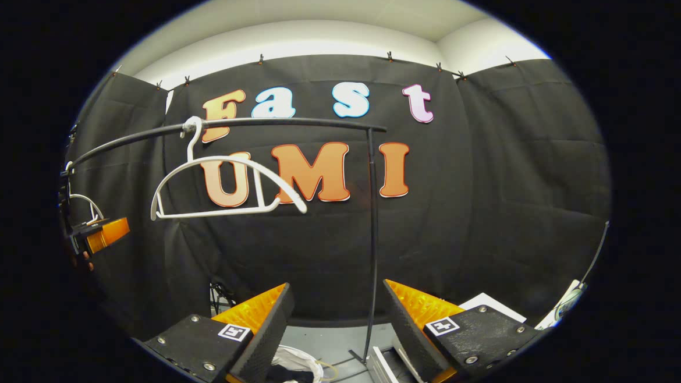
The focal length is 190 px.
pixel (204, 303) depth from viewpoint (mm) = 764
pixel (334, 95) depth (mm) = 888
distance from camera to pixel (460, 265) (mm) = 1048
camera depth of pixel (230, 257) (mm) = 931
